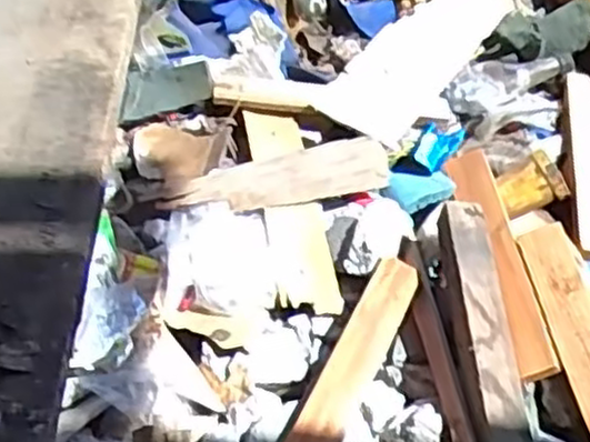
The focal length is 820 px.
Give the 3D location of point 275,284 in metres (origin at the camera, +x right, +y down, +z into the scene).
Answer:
(-0.026, 0.083, 1.080)

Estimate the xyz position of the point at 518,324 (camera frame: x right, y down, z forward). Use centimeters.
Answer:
(26.0, 12.1, 97.6)

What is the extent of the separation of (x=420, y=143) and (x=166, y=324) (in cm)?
43.9

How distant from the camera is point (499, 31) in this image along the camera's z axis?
1303mm

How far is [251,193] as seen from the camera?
44.63 inches

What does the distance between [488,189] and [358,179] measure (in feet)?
0.578

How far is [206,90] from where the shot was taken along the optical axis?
1253mm

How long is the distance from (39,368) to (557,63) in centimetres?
98.9

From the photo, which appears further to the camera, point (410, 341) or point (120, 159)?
point (120, 159)

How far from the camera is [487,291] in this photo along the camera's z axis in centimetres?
97.3

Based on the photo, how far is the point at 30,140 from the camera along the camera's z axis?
2.055 ft

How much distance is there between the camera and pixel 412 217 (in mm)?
1123

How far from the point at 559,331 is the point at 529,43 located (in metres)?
0.507

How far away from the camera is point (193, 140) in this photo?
121.2 cm

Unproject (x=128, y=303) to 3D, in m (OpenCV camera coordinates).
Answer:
(-0.205, 0.102, 1.015)

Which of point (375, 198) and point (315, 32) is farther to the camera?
point (315, 32)

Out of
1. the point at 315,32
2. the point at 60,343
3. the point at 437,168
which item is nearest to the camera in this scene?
the point at 60,343

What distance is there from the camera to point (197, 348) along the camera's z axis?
3.432 ft

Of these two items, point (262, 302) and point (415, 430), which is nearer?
point (415, 430)

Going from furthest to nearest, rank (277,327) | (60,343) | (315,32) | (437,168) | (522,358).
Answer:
(315,32), (437,168), (277,327), (522,358), (60,343)

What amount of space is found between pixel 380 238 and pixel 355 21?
1.502ft

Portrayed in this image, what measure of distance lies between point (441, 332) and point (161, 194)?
1.397 ft

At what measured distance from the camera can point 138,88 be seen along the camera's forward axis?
1.223 m
